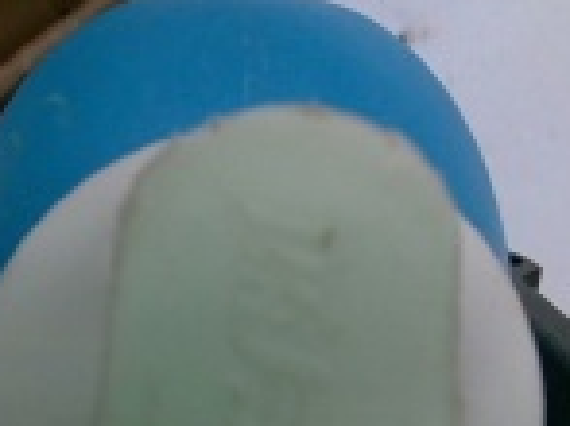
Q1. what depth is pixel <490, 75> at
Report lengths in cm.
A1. 36.8 cm.

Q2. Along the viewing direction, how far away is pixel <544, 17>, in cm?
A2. I'd estimate 37.2 cm.

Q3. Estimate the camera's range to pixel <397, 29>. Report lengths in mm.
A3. Maybe 364 mm.

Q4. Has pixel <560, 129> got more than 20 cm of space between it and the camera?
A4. Yes.

